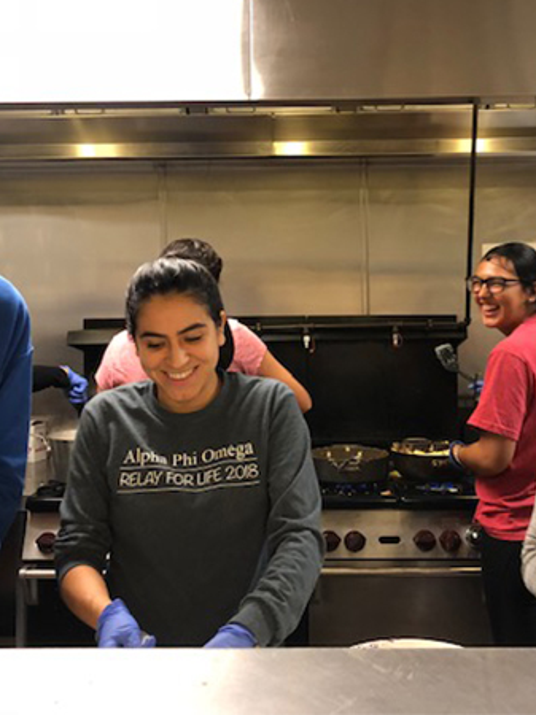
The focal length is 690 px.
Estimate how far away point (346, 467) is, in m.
2.295
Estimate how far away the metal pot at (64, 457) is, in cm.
240.0
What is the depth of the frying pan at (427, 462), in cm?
232.0
